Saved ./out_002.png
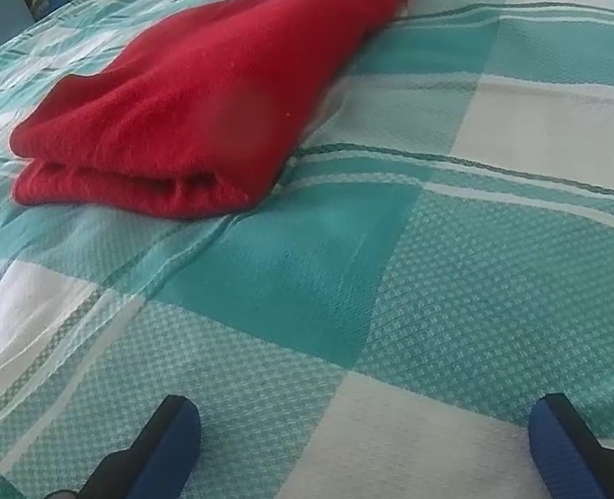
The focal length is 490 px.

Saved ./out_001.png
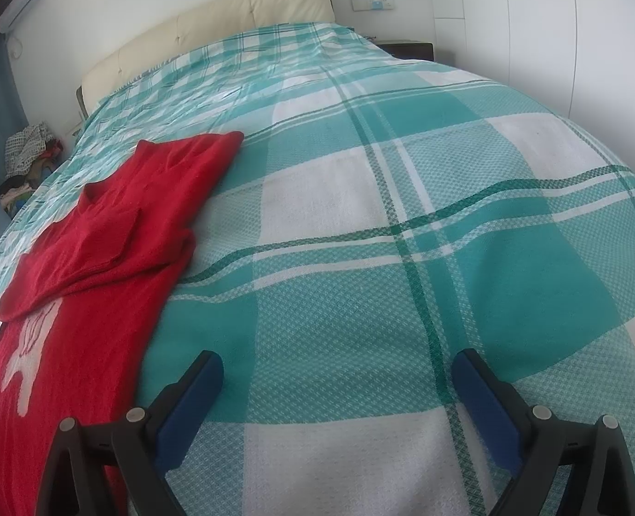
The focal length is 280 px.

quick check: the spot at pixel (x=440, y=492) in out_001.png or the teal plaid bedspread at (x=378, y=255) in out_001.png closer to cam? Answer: The spot at pixel (x=440, y=492) in out_001.png.
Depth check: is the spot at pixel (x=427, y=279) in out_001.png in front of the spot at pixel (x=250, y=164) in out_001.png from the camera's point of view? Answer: Yes.
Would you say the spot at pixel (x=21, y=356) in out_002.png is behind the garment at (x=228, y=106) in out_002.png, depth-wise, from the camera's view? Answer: No.
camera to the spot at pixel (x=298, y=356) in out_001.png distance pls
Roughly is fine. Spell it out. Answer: Ten centimetres.
